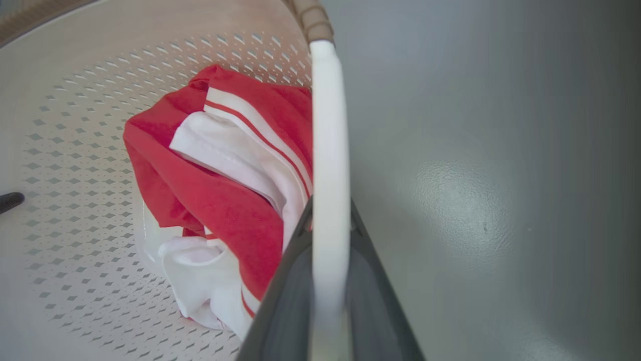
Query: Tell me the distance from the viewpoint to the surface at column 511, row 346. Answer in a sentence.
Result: Its depth is about 19.1 cm.
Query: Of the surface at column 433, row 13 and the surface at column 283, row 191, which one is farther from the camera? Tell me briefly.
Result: Farther: the surface at column 433, row 13
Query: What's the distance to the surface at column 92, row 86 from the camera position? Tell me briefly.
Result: 18.4 cm or so.
